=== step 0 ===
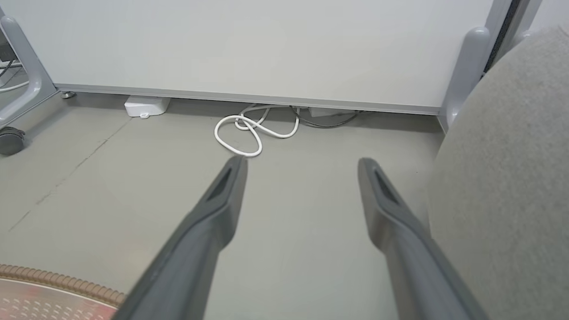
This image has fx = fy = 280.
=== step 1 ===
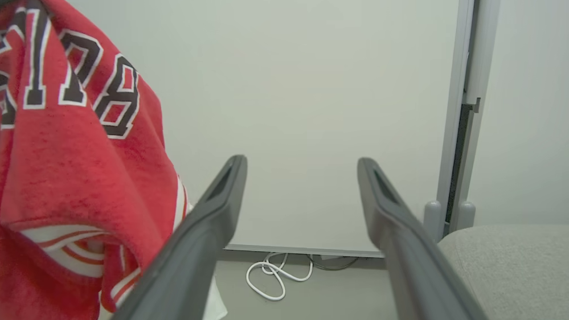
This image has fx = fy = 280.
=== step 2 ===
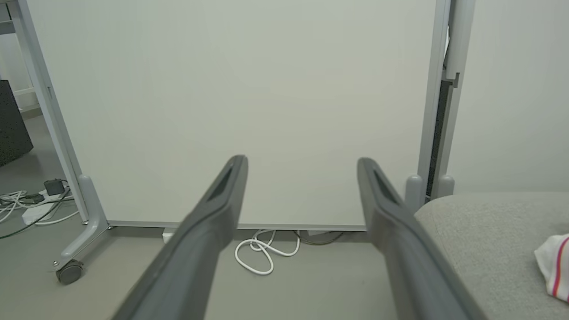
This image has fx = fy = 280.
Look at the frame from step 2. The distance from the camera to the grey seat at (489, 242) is 32.2 centimetres.
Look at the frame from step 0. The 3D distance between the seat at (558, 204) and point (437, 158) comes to 20.0 centimetres.
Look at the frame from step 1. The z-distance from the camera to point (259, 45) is 63.4 centimetres.
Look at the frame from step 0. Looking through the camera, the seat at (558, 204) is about 13.2 centimetres away.
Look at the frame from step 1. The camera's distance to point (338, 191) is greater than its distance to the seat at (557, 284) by 45.1 centimetres.
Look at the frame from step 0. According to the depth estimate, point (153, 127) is 69.1 centimetres from the camera.
